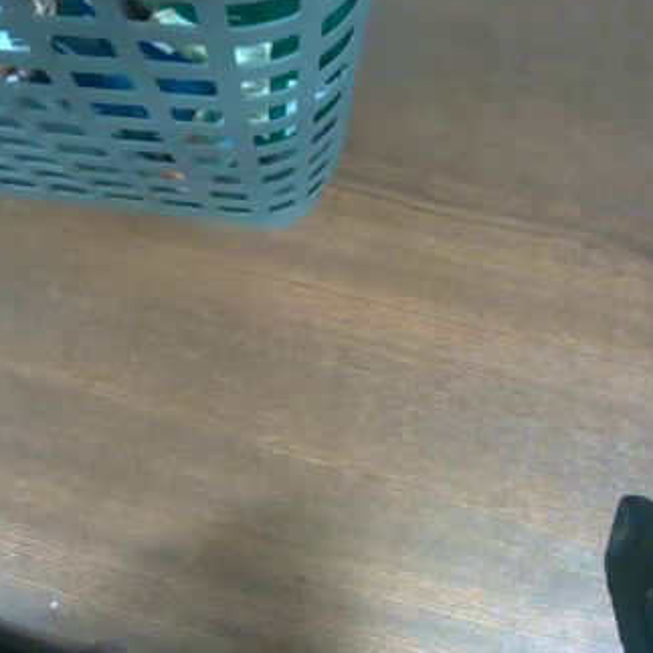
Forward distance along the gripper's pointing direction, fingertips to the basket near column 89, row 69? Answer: Something like 205 millimeters.
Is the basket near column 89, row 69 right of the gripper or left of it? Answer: Easy: left.
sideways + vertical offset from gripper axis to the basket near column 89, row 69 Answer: Shift 80 millimeters left and 41 millimeters up.
